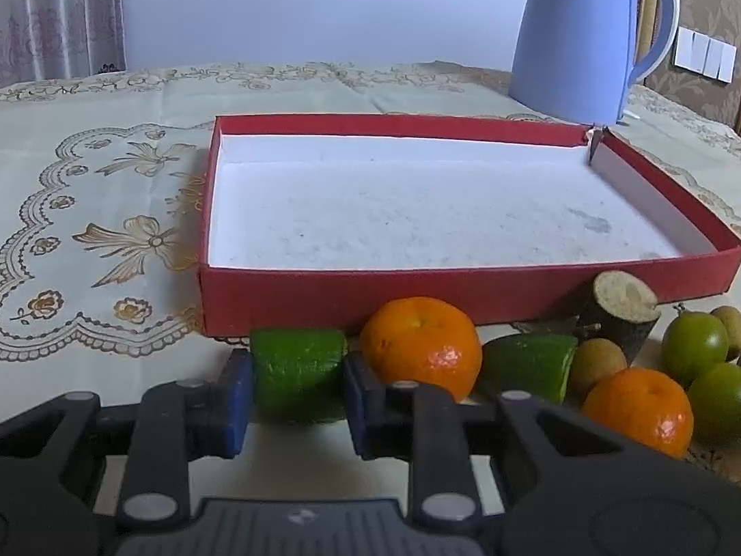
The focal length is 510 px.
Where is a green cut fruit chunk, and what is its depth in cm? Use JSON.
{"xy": [298, 364], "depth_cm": 14.7}
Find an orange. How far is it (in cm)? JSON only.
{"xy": [415, 339], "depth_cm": 16.7}
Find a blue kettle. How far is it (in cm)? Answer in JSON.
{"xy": [574, 67], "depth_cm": 50.4}
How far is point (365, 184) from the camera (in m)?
0.33
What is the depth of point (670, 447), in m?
0.12
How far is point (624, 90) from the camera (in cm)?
51.7
